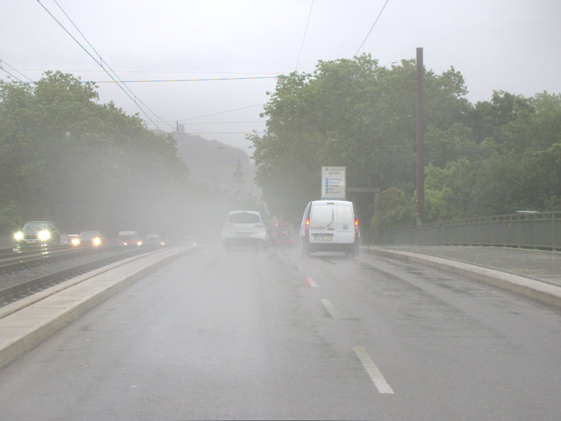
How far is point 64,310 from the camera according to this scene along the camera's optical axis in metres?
14.3

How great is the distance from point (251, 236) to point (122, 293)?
2950 cm

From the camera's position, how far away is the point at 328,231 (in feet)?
119

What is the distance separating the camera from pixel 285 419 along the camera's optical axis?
837 centimetres

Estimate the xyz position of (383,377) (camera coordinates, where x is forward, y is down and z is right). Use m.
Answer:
(10.36, 1.43, 0.89)

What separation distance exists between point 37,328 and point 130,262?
14346 millimetres

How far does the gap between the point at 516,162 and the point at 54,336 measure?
218ft

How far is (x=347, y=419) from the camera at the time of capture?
8465 mm

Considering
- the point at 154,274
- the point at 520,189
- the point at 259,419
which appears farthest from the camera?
the point at 520,189

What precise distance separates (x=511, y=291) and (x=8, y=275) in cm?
972

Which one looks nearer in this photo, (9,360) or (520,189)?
(9,360)

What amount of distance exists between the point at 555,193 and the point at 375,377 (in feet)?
228

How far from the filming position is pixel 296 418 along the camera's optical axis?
8420 mm

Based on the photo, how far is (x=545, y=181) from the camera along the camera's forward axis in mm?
74922

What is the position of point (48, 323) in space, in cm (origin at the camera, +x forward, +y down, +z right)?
(1294, 121, -250)

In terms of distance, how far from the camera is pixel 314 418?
330 inches

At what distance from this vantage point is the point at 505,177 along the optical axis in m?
76.3

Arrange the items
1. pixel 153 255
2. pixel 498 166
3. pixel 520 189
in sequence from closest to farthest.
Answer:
pixel 153 255
pixel 520 189
pixel 498 166

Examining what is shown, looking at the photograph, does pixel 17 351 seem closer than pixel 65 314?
Yes

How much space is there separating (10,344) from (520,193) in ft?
216

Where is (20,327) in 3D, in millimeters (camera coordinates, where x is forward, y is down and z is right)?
(12474, 1209, -2700)

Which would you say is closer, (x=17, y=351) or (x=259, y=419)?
(x=259, y=419)

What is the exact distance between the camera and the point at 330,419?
8321mm
